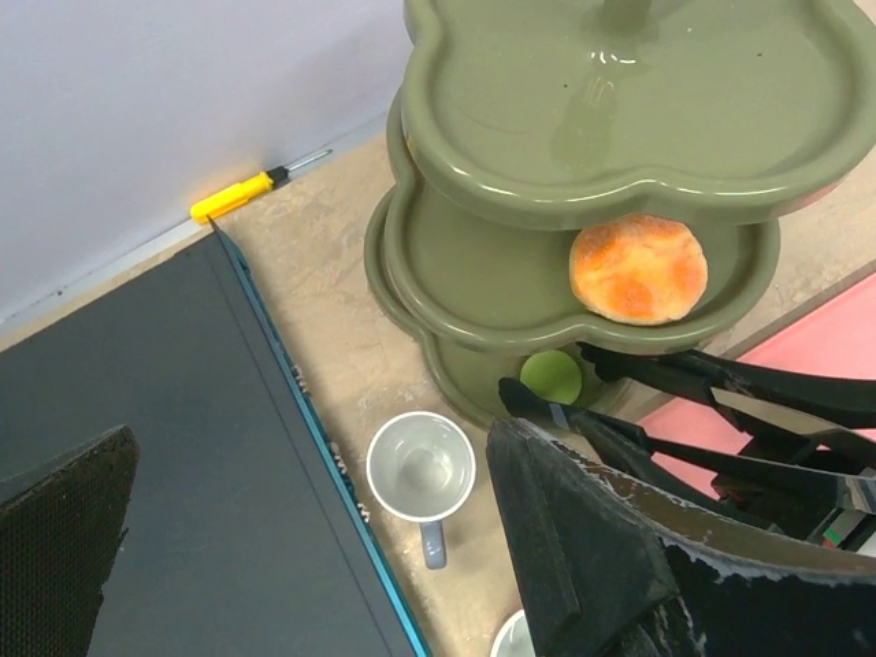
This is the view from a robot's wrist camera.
Query: If this photo were flipped upside down, would the top tier appear below the bun-like sweet?
Result: Yes.
Query: Moving your eyes downward from the top of the picture, which do you hit first: the top tier or the bun-like sweet?
Result: The top tier.
Query: Starting from the middle of the photo, should the arm slide left or right to touch the top tier?
Result: Right.
Query: If the top tier had to be moved to sit on the centre marker, should it go left or right?
Result: Left.
